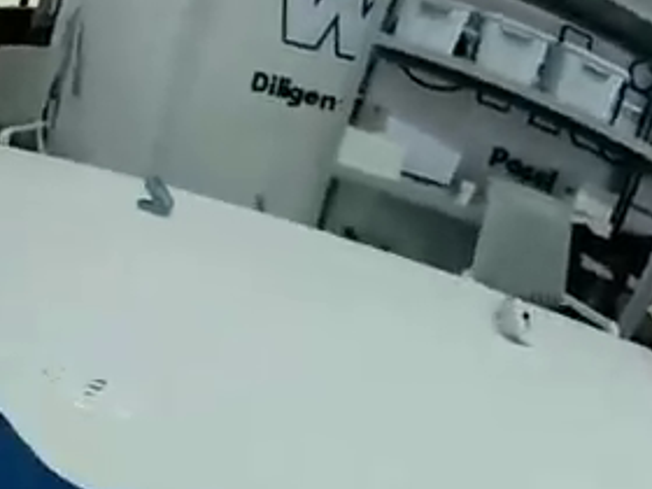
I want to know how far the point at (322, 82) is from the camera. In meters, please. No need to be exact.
Close to 2.47 m.
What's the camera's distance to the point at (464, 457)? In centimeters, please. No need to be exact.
It's 42 cm away.
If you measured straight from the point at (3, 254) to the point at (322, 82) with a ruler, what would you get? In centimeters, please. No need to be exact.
Close to 214 cm.
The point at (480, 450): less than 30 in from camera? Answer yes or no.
yes
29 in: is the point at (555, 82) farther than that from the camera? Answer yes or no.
yes
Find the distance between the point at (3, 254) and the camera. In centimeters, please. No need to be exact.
It's roughly 53 cm from the lens.
